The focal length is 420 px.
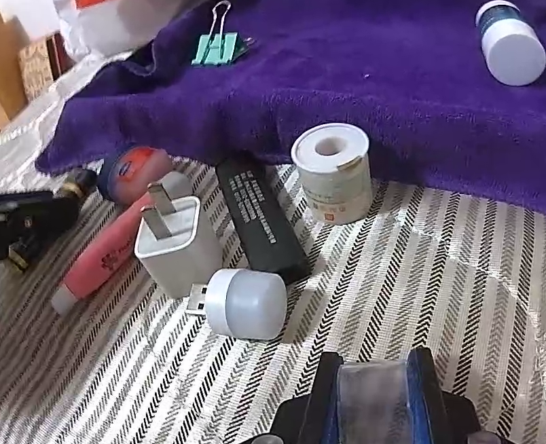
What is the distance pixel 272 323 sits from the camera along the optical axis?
0.134m

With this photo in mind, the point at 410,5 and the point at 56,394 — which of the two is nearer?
the point at 56,394

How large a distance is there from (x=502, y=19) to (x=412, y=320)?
199mm

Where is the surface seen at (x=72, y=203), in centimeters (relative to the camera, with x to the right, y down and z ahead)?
(-12.1, -1.3, 22.9)

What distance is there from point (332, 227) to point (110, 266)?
10.2 centimetres

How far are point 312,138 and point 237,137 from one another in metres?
0.051

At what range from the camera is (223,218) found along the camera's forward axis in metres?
0.192

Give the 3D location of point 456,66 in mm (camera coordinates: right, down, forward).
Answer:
(112, -102, 236)

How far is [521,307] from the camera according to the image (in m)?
0.120

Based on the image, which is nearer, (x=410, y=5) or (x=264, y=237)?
(x=264, y=237)

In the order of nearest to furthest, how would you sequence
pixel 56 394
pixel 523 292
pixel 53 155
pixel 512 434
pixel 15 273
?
pixel 512 434 → pixel 523 292 → pixel 56 394 → pixel 15 273 → pixel 53 155

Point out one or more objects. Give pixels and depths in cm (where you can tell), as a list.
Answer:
- small clear plastic cap (373, 412)
- white USB light (246, 303): 13.1 cm
- tape roll (332, 174): 15.0 cm
- black stick (263, 222): 16.7 cm
- white charger (178, 246): 14.7 cm

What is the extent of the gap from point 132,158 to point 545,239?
20.2cm

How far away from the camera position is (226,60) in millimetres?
311

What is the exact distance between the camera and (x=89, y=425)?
135 millimetres

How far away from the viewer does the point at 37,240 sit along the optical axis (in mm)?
220

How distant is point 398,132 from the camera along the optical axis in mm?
157

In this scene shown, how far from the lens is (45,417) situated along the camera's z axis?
14.2cm
